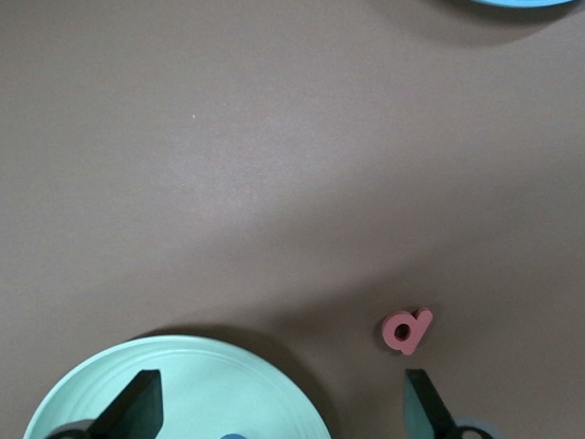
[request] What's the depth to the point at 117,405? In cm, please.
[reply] It's about 12.4 centimetres away.
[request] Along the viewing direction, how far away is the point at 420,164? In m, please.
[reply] That's 0.256 metres.
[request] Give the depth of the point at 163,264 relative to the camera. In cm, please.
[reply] I'd say 26.7 centimetres.
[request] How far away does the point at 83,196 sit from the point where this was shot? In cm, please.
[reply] The depth is 26.5 centimetres.
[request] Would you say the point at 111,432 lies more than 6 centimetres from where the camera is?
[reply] yes
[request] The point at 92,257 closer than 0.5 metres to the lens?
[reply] yes
